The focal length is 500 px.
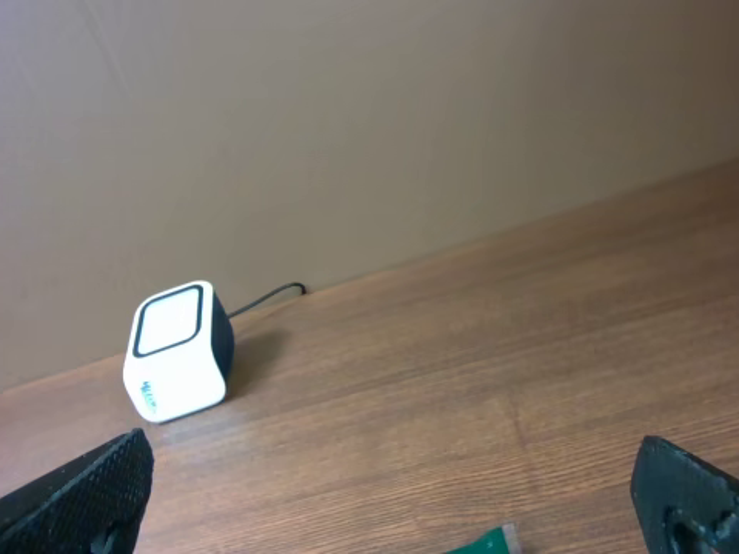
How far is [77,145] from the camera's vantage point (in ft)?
1.861

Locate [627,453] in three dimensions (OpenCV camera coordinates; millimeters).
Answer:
(152, 103, 285)

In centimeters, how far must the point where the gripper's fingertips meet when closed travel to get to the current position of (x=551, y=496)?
22.8

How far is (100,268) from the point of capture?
0.634 metres

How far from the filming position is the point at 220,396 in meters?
0.484

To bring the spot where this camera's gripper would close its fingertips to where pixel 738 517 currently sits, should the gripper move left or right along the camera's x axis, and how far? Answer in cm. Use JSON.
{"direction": "right", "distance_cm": 4.6}

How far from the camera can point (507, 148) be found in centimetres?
57.0

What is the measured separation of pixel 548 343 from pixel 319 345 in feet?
0.761

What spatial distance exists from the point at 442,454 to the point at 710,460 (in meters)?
0.156

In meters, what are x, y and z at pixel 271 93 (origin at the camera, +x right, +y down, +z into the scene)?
(-0.105, -0.199, 0.543)

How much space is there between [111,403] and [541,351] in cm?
46.4

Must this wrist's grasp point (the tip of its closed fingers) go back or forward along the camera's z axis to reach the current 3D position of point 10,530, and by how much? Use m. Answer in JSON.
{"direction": "back", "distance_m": 0.032}

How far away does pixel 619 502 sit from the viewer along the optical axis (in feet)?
0.855

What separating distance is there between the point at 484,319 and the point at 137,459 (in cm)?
39.6

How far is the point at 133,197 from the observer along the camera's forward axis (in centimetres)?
59.4

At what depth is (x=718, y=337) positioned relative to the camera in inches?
13.33

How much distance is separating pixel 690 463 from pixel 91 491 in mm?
93

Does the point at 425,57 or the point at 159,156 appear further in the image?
the point at 159,156

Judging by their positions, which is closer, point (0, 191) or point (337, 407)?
point (337, 407)

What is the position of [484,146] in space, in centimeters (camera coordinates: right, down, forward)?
(13.3, -15.0, 56.9)

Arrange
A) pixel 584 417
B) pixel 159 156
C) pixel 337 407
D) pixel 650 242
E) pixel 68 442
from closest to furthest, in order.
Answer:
1. pixel 584 417
2. pixel 337 407
3. pixel 650 242
4. pixel 68 442
5. pixel 159 156

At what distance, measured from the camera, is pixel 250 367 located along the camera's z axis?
0.530m

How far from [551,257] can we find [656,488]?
457 millimetres

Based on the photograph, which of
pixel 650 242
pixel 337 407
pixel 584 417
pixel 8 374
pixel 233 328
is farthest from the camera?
pixel 8 374

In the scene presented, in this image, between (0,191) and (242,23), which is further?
(0,191)

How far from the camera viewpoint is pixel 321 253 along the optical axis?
0.626 meters

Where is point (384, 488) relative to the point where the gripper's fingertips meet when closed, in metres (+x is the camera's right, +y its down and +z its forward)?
(0.006, 0.104, 0.232)
